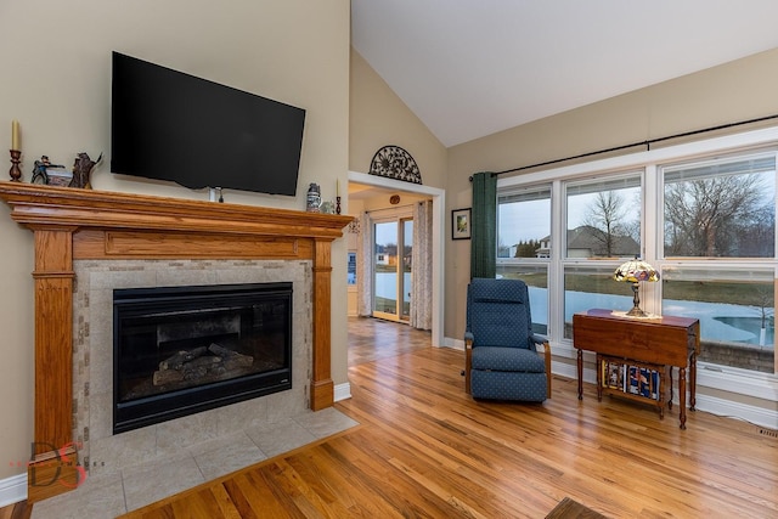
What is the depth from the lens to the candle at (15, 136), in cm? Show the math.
Edges: (16, 120), (16, 151)
Real size across the view ≈ 15.1 cm
Size in pixels = 151 - 120 = 31 px
Focal length ≈ 360 px
Distance = focal length · real size / size in pixels = 360 · 15.1 / 31 = 175.4 cm
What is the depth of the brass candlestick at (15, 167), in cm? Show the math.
Edges: (16, 149), (15, 181)
Real size across the view ≈ 15.6 cm
Size in pixels = √((16 - 15)² + (181 - 149)²) = 32 px
Distance = focal length · real size / size in pixels = 360 · 15.6 / 32 = 175.5 cm
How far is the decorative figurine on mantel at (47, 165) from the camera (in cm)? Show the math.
Edges: (47, 156), (32, 183)
Real size across the view ≈ 15.7 cm
Size in pixels = √((47 - 32)² + (183 - 156)²) = 31 px
Distance = focal length · real size / size in pixels = 360 · 15.7 / 31 = 182.3 cm
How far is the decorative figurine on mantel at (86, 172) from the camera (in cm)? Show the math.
Edges: (86, 152), (78, 188)
Real size across the view ≈ 19.3 cm
Size in pixels = √((86 - 78)² + (188 - 152)²) = 37 px
Distance = focal length · real size / size in pixels = 360 · 19.3 / 37 = 187.8 cm
